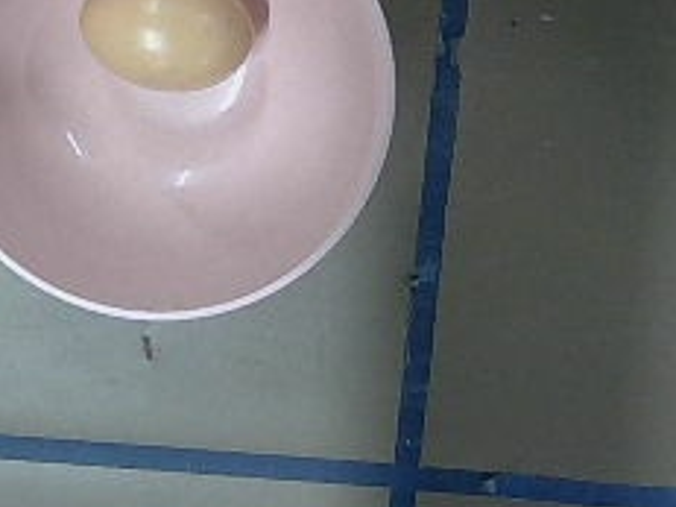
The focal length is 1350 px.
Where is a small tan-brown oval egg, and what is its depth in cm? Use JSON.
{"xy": [165, 27], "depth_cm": 44.5}
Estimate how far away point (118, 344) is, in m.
0.508
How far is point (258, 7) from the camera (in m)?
0.475
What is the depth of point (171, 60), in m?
0.447
